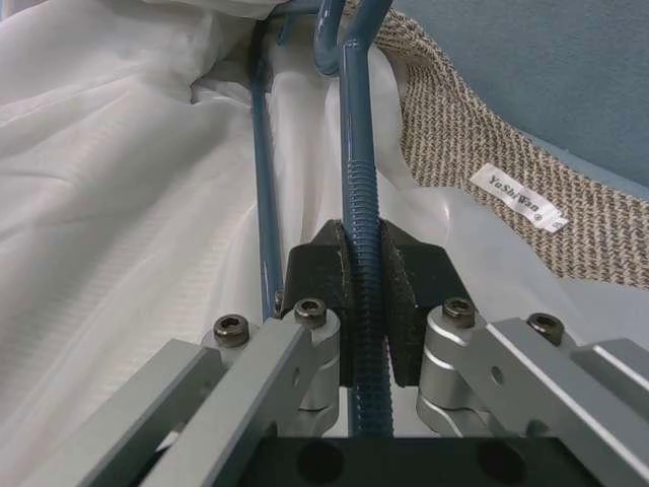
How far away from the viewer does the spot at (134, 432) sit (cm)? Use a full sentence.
Along the camera's viewing axis, the spot at (134, 432) is 7.1 centimetres out.

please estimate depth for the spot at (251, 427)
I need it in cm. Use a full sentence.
The spot at (251, 427) has a depth from the camera of 7.0 centimetres.

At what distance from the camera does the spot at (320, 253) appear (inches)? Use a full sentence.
The distance between the lens and the spot at (320, 253) is 5.5 inches.

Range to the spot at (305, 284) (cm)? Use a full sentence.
Relative to the camera, the spot at (305, 284) sits at a depth of 12.3 centimetres.

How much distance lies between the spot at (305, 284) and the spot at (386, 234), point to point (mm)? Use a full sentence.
The distance separating the spot at (305, 284) and the spot at (386, 234) is roughly 47 millimetres.

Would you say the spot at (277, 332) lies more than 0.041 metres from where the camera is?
yes

